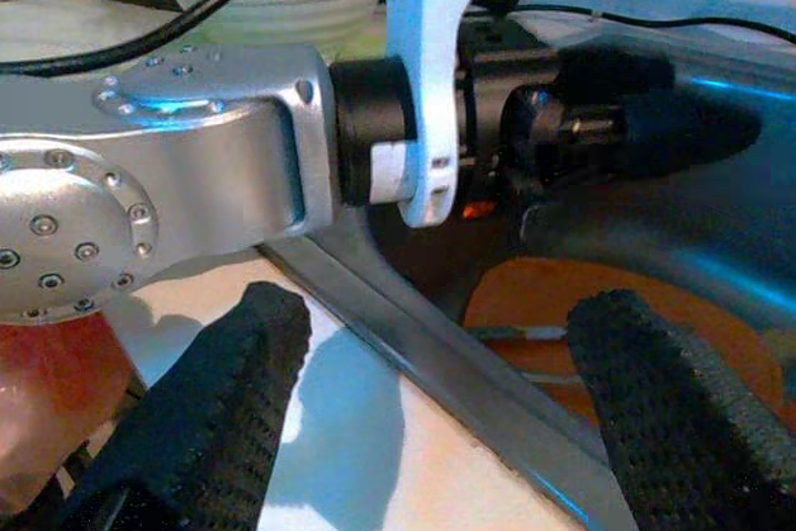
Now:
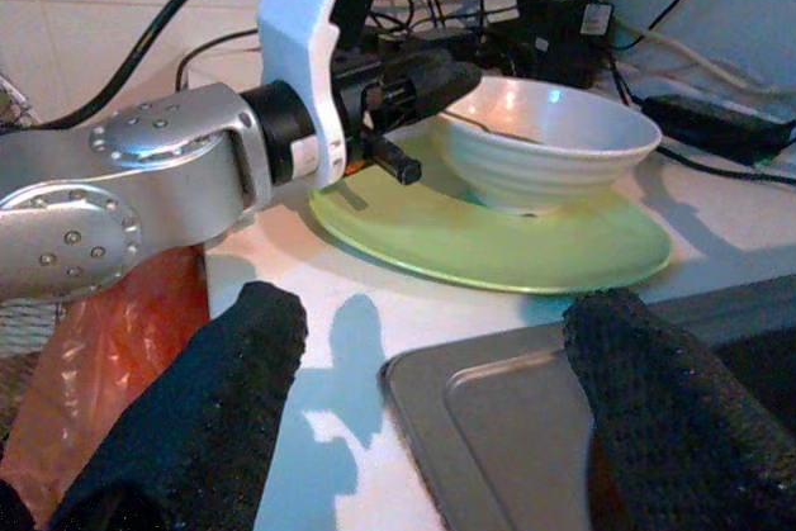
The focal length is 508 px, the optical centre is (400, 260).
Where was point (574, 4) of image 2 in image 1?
out of view
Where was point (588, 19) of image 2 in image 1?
out of view
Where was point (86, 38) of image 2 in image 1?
out of view
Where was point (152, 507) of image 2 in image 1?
on the gripper
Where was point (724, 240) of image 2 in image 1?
hidden
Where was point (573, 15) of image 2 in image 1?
out of view
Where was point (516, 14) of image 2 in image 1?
out of view
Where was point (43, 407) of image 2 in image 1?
out of view
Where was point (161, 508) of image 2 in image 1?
on the gripper
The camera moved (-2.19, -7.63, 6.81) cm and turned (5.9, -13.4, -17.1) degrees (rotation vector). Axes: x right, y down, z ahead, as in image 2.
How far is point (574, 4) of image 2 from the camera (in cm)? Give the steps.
Match in image 1: out of view, so can't triangulate
Depth ≈ 61.3 cm
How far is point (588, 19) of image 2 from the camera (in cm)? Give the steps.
Match in image 1: out of view, so can't triangulate
Depth ≈ 62.2 cm
